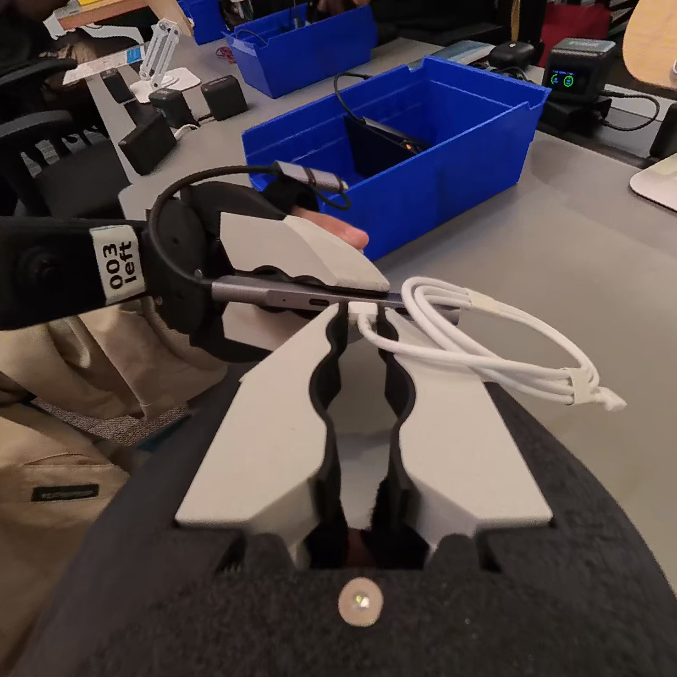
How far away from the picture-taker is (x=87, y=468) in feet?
0.940

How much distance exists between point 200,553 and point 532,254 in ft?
1.348

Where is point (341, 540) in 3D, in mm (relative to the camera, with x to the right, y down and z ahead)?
(4, 135, 244)

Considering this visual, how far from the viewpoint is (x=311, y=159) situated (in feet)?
1.678

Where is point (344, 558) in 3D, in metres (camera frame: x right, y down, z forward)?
(0.006, 0.144, 0.237)

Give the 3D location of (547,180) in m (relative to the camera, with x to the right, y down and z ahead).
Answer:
(0.268, -0.199, 0.450)

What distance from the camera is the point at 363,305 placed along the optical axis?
0.143 metres

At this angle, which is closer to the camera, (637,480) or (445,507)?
(445,507)

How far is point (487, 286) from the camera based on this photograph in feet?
1.191

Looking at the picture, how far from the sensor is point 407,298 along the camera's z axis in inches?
4.84

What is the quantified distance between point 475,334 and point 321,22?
0.819 m

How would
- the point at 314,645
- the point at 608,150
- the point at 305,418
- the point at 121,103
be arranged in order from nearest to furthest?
the point at 314,645
the point at 305,418
the point at 608,150
the point at 121,103

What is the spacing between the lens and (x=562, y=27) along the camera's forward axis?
1.947m

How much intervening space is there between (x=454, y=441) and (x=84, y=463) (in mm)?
316

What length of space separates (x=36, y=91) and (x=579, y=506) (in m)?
1.778

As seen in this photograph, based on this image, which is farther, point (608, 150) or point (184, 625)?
point (608, 150)

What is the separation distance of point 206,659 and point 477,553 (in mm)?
40

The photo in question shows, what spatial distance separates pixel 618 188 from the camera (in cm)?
41.3

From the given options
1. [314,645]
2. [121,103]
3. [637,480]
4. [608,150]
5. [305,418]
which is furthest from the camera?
[121,103]

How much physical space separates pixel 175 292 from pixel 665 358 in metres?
0.361

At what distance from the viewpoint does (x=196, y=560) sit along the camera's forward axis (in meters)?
0.059

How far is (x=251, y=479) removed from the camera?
2.80 inches

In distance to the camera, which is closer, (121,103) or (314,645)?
(314,645)
